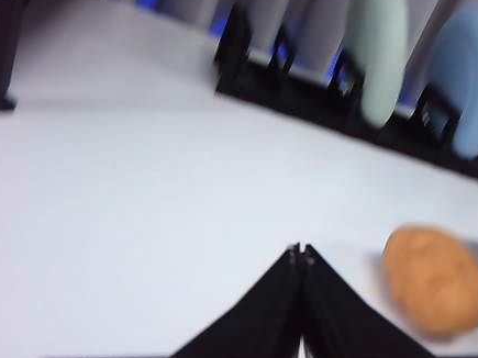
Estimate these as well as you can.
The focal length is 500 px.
How far the fingers are from the potato, in millimeters? -> 223 millimeters away.
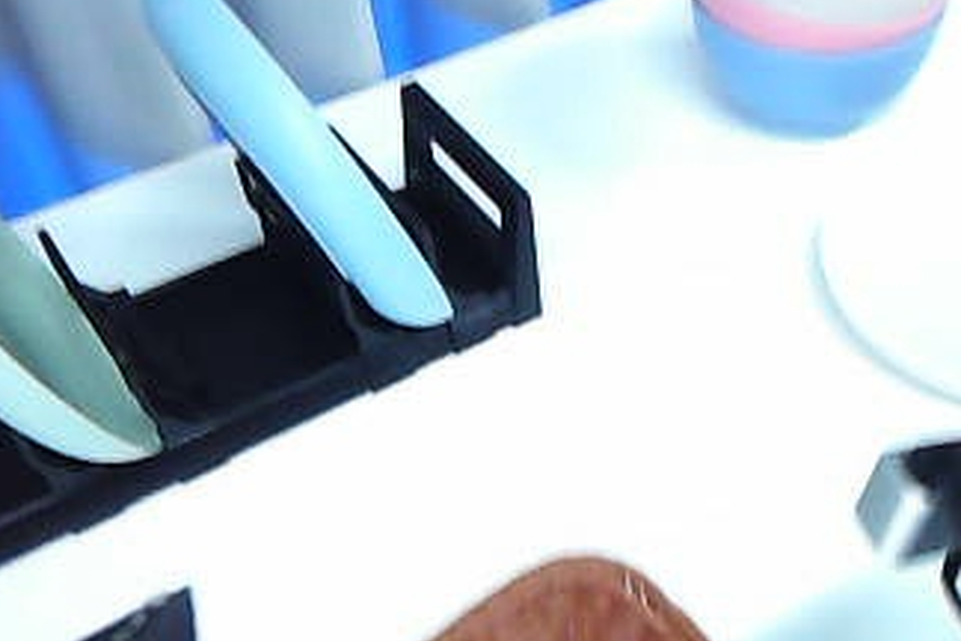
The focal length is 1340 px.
How far the fingers are from the blue plate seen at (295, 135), in millimeters? -> 429 millimeters away.
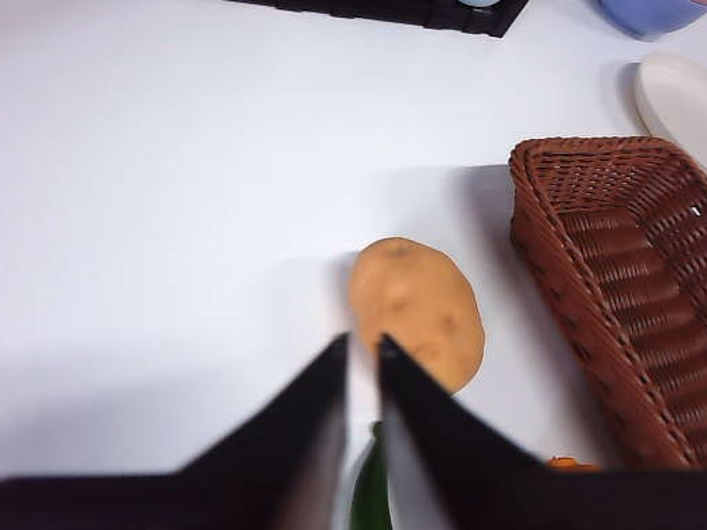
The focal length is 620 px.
How far the fingers are from the cucumber seen at (371, 507), in millimeters? -> 189 millimeters away.
